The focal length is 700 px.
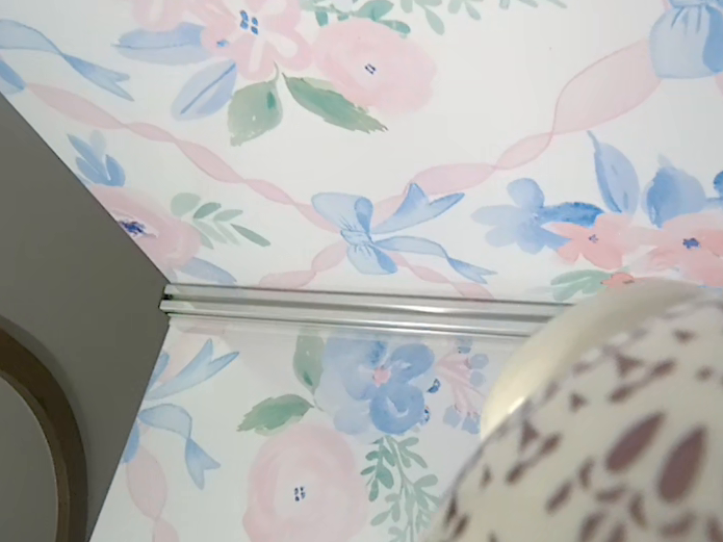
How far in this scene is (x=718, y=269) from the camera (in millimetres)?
632

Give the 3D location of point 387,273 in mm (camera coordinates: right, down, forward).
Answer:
(29, 3, 767)

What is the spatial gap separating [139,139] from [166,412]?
12.92 inches

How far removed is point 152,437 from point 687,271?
0.606 metres

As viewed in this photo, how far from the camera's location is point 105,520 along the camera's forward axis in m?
0.784

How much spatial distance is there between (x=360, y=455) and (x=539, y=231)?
0.299m

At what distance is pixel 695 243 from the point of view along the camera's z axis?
23.88 inches

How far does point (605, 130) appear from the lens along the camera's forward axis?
511 mm

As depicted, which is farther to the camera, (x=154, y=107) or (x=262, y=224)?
(x=262, y=224)

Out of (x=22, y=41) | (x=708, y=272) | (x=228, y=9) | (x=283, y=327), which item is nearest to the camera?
(x=228, y=9)

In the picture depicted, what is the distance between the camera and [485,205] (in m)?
0.625

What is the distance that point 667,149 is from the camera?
513 millimetres

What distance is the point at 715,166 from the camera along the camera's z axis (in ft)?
1.702

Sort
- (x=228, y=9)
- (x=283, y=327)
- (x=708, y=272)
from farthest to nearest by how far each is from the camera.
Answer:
(x=283, y=327), (x=708, y=272), (x=228, y=9)

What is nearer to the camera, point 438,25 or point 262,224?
point 438,25

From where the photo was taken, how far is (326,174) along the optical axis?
0.637m

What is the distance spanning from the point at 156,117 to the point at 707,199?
0.468 metres

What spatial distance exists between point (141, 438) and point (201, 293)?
0.570ft

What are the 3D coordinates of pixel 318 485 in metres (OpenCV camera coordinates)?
(-0.045, 0.215, 0.750)

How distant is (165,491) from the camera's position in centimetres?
78.7

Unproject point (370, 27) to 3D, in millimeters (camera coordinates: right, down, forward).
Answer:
(7, -156, 480)

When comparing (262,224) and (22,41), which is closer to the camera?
(22,41)

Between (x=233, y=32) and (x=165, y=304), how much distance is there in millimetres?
453
